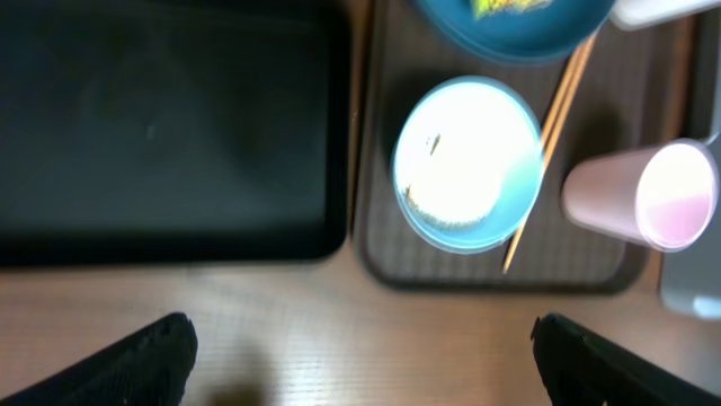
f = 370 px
* **the light blue bowl seen at <471, 240> distance along gripper axis (centimeters):** 17.0
* **TCP lateral offset to the light blue bowl seen at <471, 240> (centimeters; positive means right):** 8.4
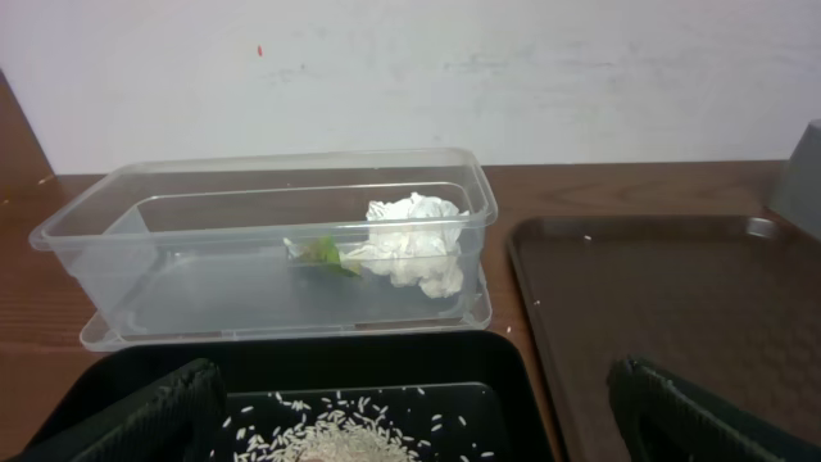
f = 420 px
* **the black tray seen at <463, 365> distance along gripper axis (centimeters):** 14.3
* **TCP lateral offset to the black tray seen at <463, 365> (centimeters; positive means right):** 3.4
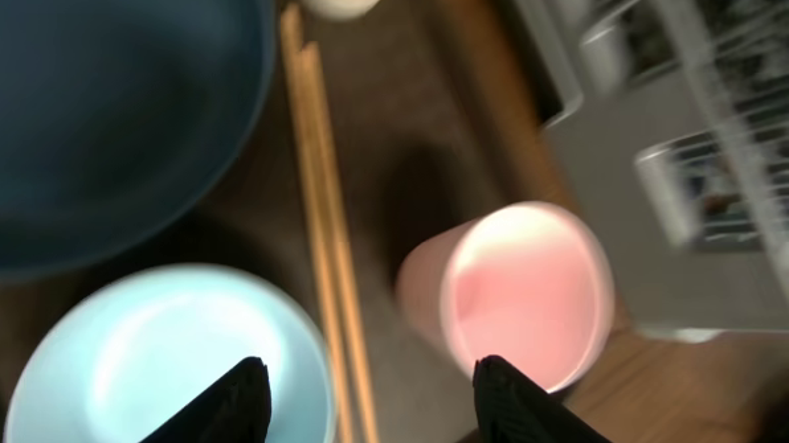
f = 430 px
* **the light blue bowl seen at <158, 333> distance along gripper axis (centimeters):** 9.1
* **TCP lateral offset to the light blue bowl (centimeters; count right as positive):** -10.1
